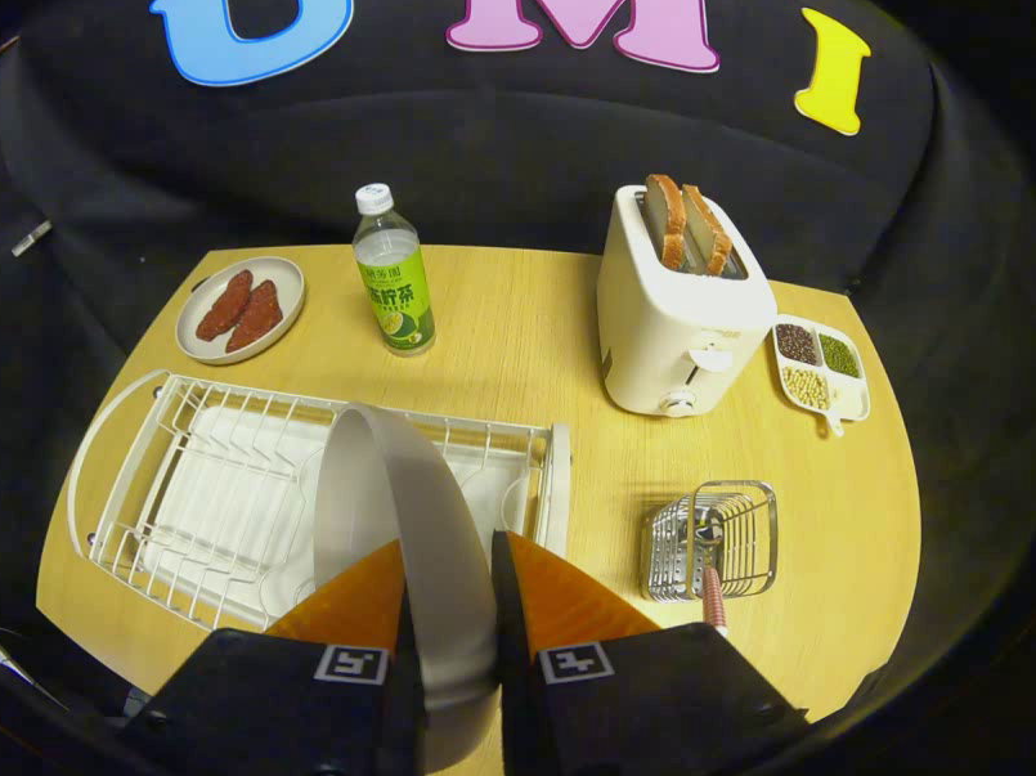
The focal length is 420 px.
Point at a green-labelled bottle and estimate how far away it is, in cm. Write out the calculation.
Location: (393, 273)
Endpoints: (361, 277), (422, 262)
Size in pixels = sqrt((422 - 361)^2 + (277 - 262)^2) = 63 px
Actual size: about 5.7 cm
Depth = focal length * actual size / size in pixels = 420 * 5.7 / 63 = 38.0 cm
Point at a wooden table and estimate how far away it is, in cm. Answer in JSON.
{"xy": [532, 331], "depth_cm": 47.7}
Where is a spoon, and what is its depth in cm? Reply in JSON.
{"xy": [712, 595], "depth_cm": 18.7}
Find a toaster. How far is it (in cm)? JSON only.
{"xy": [680, 323], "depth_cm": 28.0}
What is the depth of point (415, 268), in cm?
36.6
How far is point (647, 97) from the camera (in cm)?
38.9
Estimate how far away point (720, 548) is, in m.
0.281
